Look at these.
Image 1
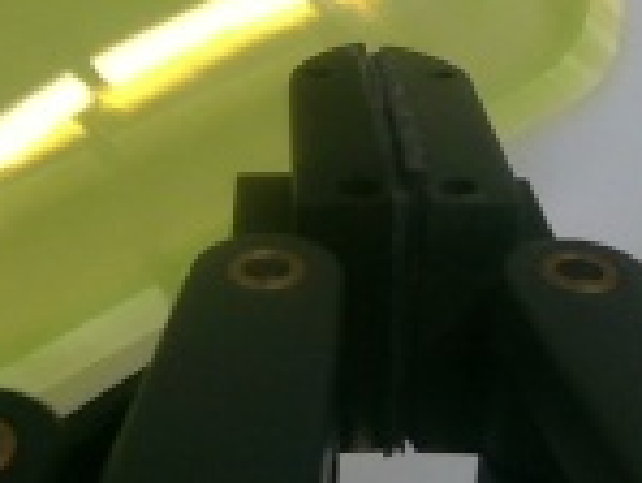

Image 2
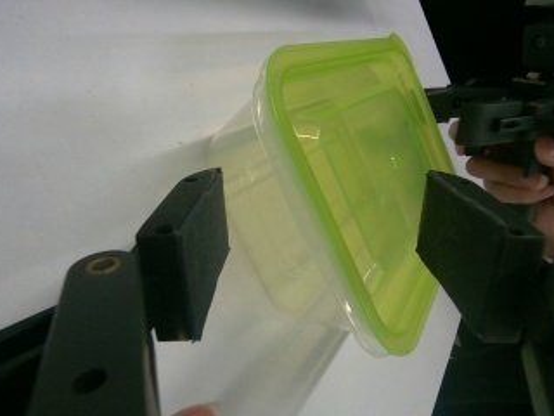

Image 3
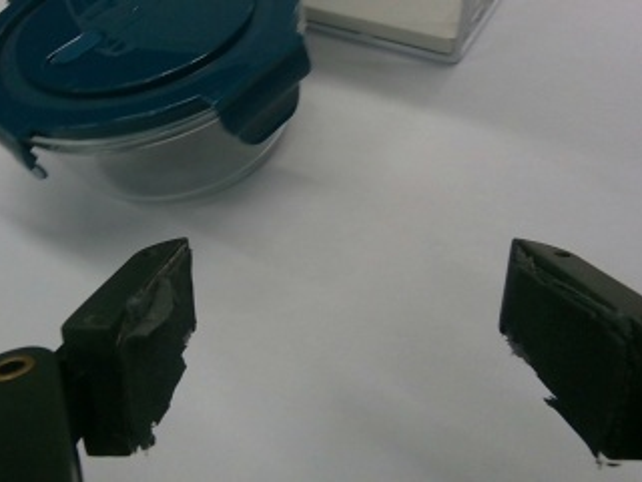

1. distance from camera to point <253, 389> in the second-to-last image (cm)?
13.5 centimetres or so.
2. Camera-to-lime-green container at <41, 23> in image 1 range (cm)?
Roughly 18.2 centimetres.
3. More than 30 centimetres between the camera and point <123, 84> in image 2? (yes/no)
No.
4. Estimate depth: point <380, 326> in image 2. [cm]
Somewhere near 11.6 centimetres.
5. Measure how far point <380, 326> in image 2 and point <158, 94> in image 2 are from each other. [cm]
~11.2 centimetres
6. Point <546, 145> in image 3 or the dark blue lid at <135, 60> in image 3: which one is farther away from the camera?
Point <546, 145> in image 3 is more distant.
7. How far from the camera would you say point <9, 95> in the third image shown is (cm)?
Approximately 17.1 centimetres.
